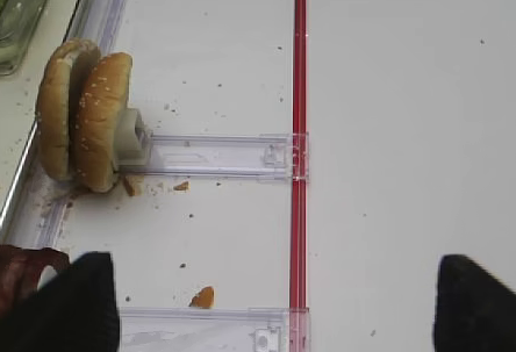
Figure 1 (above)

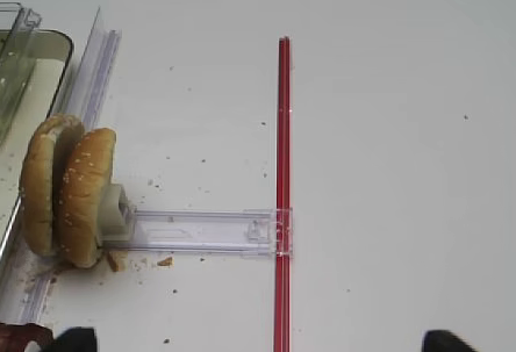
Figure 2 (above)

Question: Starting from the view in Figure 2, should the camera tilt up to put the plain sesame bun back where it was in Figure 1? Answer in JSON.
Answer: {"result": "no"}

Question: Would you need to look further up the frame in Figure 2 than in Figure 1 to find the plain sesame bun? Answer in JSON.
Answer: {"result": "no"}

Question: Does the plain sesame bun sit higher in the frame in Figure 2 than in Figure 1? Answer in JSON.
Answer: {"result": "no"}

